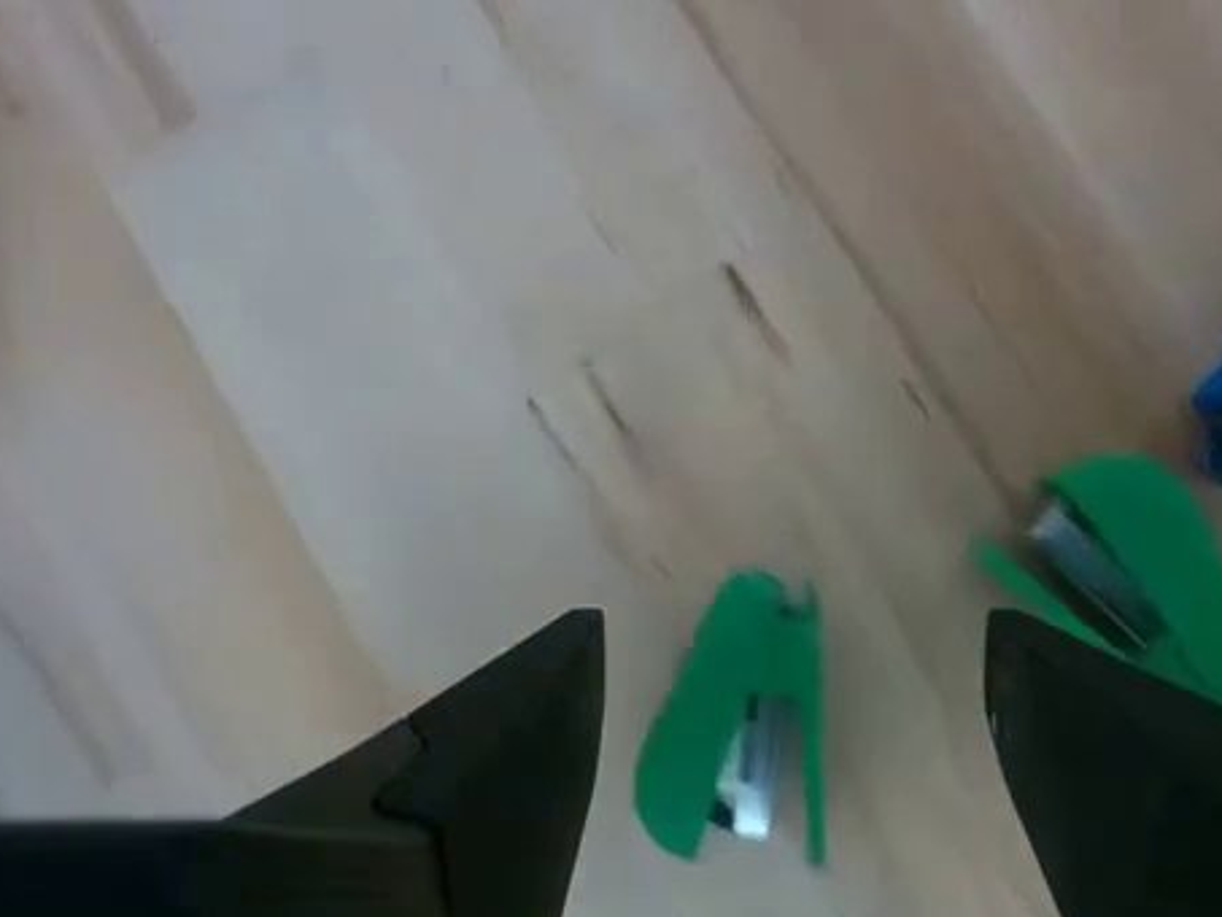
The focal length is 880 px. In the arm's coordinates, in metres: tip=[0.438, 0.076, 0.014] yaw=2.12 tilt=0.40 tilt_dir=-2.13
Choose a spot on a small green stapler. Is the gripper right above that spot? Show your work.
Small green stapler: pixel (737, 726)
Spot straight below the gripper: (809, 633)
Error right in the image ≈ -0.009 m
Error up in the image ≈ -0.012 m
Image right, in the arm's axes = (cos(yaw), sin(yaw)) = (cos(2.12), sin(2.12)) = (-0.522, 0.853)
Image up, in the arm's axes = (-sin(yaw), cos(yaw)) = (-0.853, -0.522)
Move = error right × image right + error up × image up = -0.009 × (-0.522, 0.853) + (-0.012) × (-0.853, -0.522) = (0.015, -0.001) m
New position = tip + move = (0.438, 0.076) + (0.015, -0.001) = (0.453, 0.075) m
Length of the move = √(0.015² + (-0.001)²) = 0.015 m
Lined up (within 0.02 m)? 0.015 < 0.02, so yes
